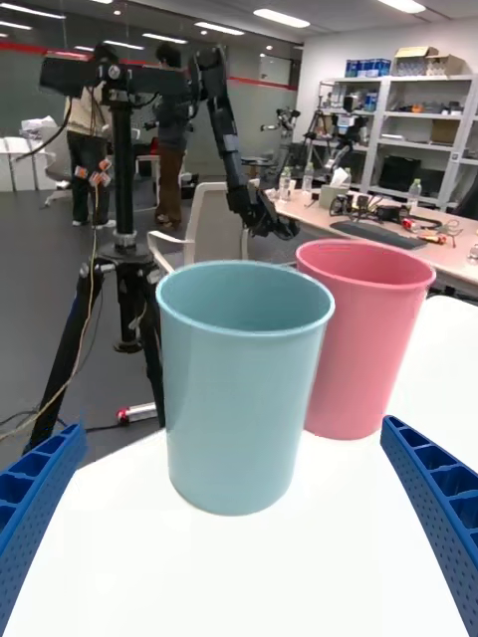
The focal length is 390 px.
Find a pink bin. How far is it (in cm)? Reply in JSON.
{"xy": [377, 302], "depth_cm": 40.9}
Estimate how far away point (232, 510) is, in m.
0.399
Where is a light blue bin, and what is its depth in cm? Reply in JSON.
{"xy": [239, 361], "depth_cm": 30.5}
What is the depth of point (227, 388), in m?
0.319
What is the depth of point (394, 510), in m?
0.416
